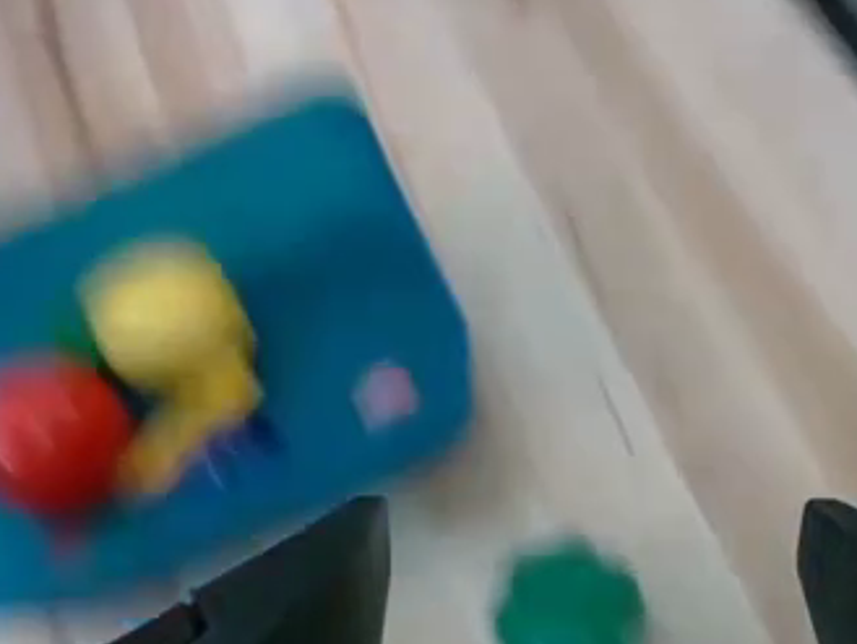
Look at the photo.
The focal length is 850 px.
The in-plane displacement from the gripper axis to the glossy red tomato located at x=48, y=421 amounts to 17.4 cm left and 5.4 cm down.
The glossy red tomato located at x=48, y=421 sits 25.0 cm from the gripper's fingertips.
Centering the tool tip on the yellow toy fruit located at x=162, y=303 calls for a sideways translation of 14.0 cm left.
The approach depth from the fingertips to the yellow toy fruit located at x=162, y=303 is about 19.9 cm.
